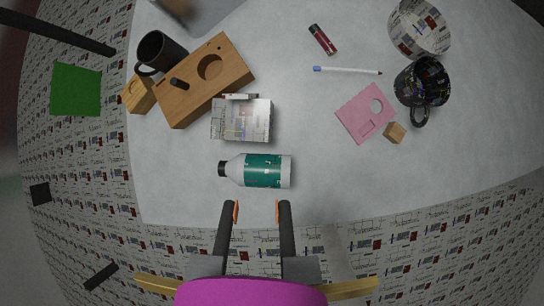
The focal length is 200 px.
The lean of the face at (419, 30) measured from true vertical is 90 degrees.
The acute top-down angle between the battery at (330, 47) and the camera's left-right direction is 58 degrees.
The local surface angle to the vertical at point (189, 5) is 0 degrees.
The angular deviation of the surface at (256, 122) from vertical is 90 degrees.
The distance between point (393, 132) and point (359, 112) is 3 inches.
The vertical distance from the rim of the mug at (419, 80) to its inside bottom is 3 inches.
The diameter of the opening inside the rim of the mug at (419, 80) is 3 inches.
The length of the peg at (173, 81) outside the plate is 2 inches.
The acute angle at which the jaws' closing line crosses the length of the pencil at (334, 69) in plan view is 1 degree.
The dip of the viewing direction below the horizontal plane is 82 degrees.
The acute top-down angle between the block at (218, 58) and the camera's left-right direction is 32 degrees.
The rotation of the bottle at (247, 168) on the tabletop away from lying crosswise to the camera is 2 degrees.
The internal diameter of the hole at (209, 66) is 2 inches.
